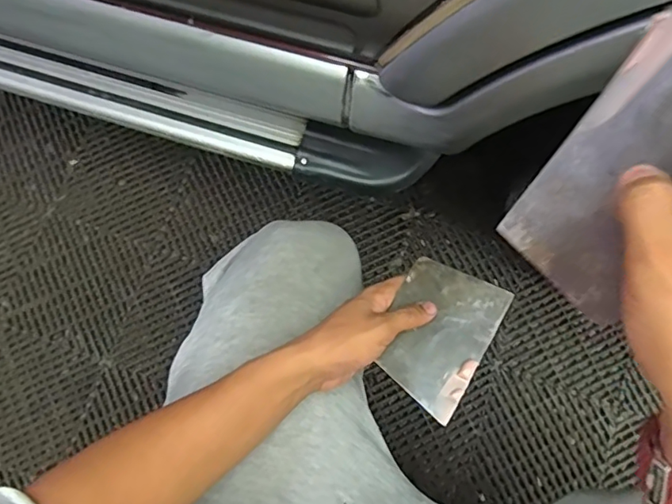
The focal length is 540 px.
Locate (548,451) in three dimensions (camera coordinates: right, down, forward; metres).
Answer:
(0.335, 0.314, 0.843)

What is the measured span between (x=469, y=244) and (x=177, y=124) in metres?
0.520

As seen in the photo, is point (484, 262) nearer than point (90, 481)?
No

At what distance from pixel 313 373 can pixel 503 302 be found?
20.3 cm

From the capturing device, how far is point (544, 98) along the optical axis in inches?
14.48

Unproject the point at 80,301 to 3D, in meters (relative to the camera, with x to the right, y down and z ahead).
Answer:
(-0.430, 0.083, 0.904)

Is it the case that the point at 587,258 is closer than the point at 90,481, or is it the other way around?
the point at 587,258

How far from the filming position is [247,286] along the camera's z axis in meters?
0.540

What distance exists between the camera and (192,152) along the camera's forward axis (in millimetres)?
955

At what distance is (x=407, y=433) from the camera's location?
852 millimetres

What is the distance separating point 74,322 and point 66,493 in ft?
1.828

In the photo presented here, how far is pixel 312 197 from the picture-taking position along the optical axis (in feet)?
3.066

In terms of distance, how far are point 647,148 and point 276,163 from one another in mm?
458

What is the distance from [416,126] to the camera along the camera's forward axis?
492 mm

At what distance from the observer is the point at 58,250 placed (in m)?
0.921

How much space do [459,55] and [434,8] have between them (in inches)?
1.41

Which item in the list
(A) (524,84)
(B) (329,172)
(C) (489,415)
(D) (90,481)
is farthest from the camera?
(C) (489,415)

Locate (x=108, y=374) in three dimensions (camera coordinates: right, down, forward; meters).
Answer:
(-0.372, 0.200, 0.876)

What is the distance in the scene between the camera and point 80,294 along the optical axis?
2.976ft

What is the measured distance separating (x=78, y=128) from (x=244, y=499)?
75.8cm

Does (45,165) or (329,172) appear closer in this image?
(329,172)

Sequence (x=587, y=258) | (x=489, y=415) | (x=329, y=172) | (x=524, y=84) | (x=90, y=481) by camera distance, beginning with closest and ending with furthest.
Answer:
(x=587, y=258) < (x=524, y=84) < (x=90, y=481) < (x=329, y=172) < (x=489, y=415)

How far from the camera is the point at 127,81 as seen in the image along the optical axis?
0.684 m
